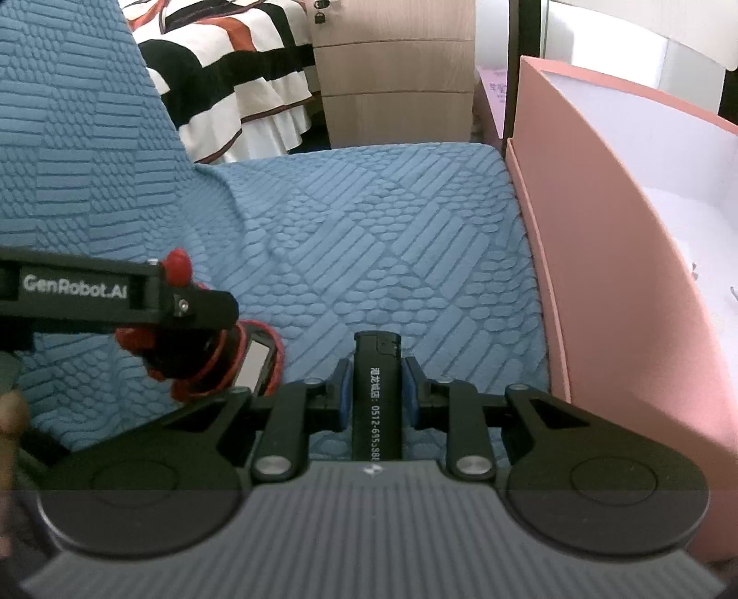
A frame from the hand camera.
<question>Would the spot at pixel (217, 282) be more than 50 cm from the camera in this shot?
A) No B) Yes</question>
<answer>A) No</answer>
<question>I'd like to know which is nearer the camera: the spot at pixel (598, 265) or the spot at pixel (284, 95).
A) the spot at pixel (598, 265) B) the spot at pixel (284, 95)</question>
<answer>A) the spot at pixel (598, 265)</answer>
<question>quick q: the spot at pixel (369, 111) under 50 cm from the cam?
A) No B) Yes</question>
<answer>A) No</answer>
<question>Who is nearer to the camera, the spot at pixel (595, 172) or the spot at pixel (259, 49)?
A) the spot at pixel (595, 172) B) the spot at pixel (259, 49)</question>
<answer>A) the spot at pixel (595, 172)</answer>
